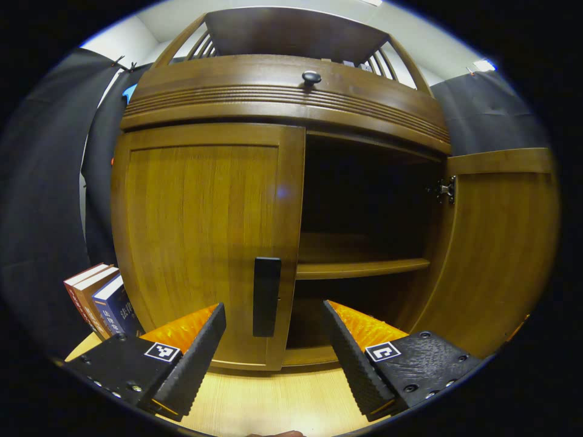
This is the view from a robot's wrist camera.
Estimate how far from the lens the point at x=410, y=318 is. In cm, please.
29.3 cm
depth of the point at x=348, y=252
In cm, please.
34.6 cm
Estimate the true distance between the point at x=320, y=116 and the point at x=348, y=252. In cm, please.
26.4 cm
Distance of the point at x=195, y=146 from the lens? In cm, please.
19.8 cm
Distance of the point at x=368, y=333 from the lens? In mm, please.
90 mm
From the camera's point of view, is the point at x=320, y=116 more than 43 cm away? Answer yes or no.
No
